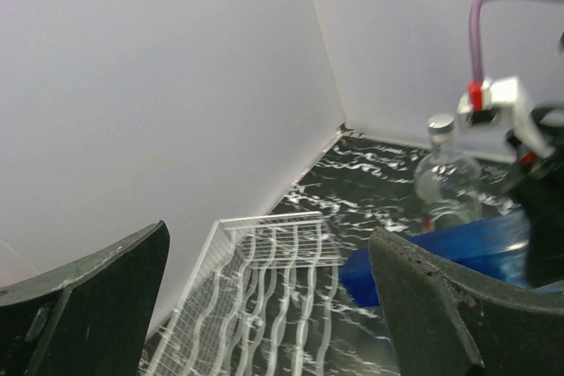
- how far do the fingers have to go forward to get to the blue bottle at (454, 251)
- Roughly 3.8 inches ahead of the tips.
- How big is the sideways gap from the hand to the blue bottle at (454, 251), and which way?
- 7.7 inches right, more or less.
